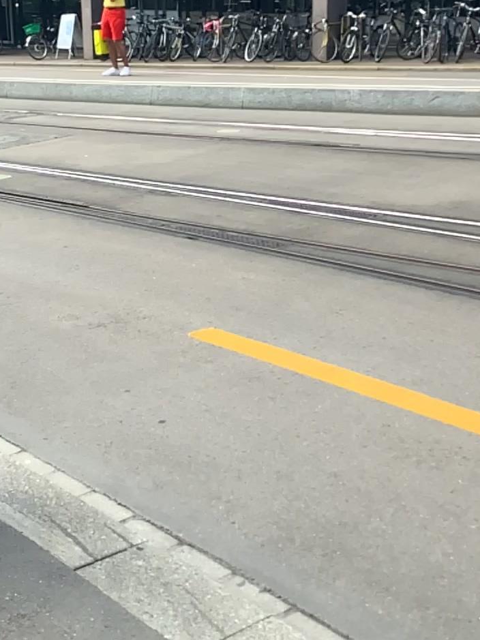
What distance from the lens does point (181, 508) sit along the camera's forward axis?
3.24 m

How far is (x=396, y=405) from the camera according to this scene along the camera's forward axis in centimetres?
391

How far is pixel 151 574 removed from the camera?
272 centimetres

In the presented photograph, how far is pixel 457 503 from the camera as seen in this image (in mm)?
3214

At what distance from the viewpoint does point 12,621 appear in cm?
252

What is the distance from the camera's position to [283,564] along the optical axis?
2.93 m

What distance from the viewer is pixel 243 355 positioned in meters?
4.49

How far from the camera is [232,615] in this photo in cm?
256
